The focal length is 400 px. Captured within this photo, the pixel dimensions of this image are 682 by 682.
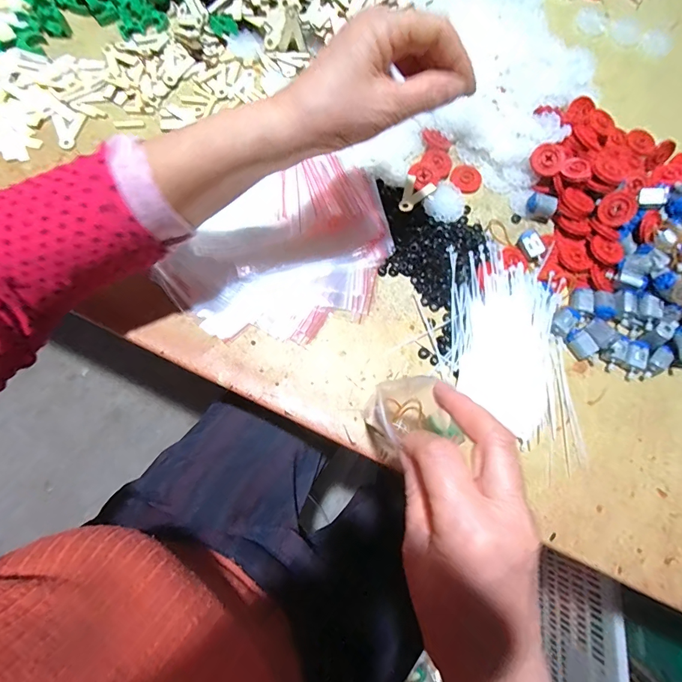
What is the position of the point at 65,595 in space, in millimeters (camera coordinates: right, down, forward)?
(-149, 137, 217)

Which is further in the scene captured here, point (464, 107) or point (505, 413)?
point (464, 107)

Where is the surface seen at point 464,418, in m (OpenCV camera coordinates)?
(0.067, 0.042, 0.219)

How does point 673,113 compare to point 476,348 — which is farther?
point 673,113

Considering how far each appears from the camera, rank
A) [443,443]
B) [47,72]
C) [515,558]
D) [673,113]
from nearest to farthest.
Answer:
[515,558], [443,443], [47,72], [673,113]

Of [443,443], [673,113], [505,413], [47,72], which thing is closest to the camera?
[443,443]

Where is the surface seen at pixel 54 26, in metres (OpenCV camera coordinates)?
(-0.309, -0.338, 0.432)

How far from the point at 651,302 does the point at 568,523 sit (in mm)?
215

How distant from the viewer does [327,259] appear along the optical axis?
1.257ft

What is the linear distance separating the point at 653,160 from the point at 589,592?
740 millimetres

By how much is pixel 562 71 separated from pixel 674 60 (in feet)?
0.603

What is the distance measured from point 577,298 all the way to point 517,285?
65mm

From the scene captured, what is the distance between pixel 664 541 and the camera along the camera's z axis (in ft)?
1.102

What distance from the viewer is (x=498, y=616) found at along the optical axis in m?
0.184

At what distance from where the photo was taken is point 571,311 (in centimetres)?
37.7

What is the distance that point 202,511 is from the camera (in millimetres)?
404

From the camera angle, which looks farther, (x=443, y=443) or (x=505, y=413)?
(x=505, y=413)

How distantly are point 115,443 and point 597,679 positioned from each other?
3.635ft

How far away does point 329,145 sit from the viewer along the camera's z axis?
25.6 cm

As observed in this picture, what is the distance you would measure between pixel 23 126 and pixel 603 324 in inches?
23.65

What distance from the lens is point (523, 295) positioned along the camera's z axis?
1.229 feet

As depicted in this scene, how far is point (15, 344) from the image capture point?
263 millimetres

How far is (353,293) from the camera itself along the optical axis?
0.381 metres
